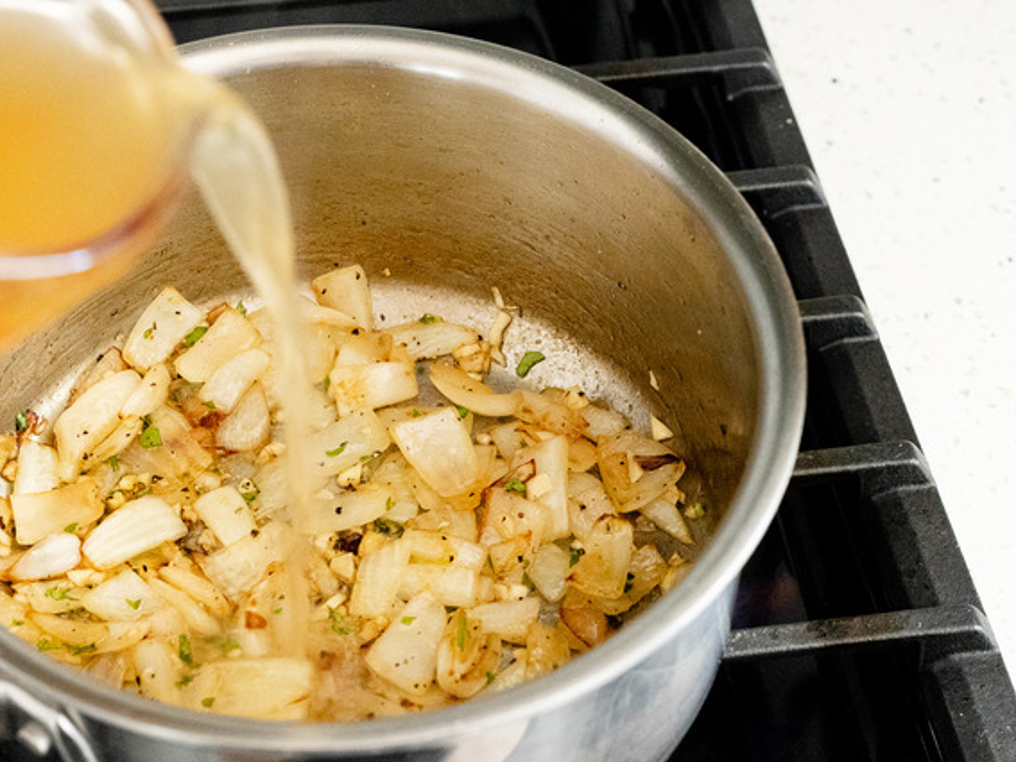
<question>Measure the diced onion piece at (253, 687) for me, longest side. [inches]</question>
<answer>Estimated 1.1 in.</answer>
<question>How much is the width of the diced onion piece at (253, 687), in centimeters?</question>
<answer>About 1.3 cm.</answer>
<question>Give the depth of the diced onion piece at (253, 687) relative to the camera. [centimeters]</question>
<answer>The camera is 45.6 cm from the diced onion piece at (253, 687).</answer>
